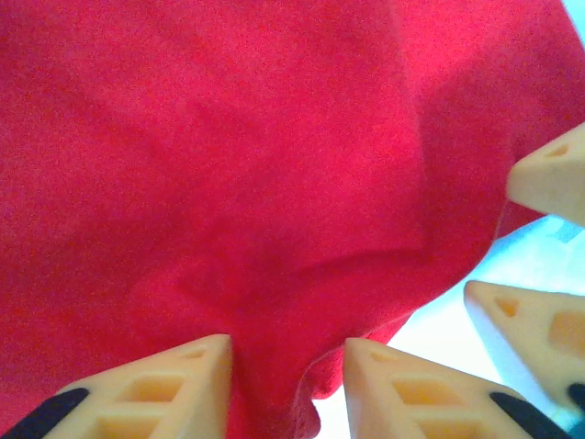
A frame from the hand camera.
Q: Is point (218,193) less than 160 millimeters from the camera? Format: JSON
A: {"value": true}
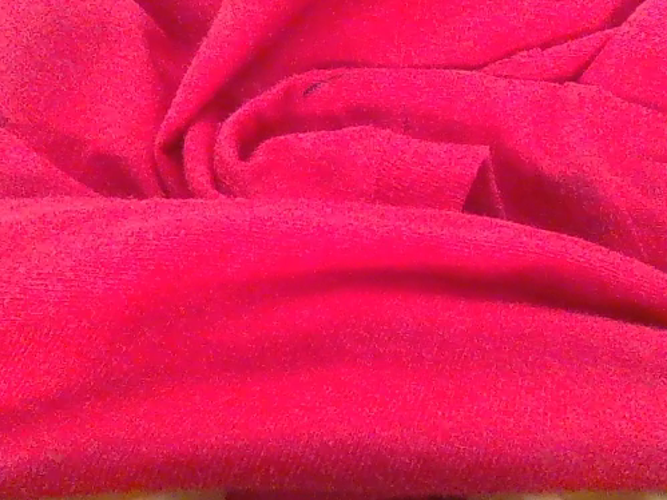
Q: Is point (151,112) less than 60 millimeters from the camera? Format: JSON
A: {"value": false}
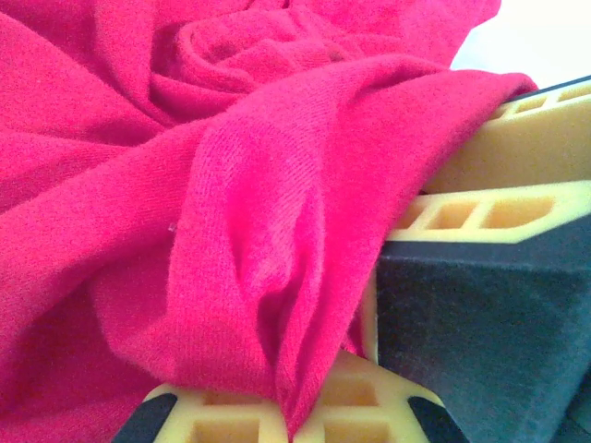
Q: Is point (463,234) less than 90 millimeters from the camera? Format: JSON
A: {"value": true}
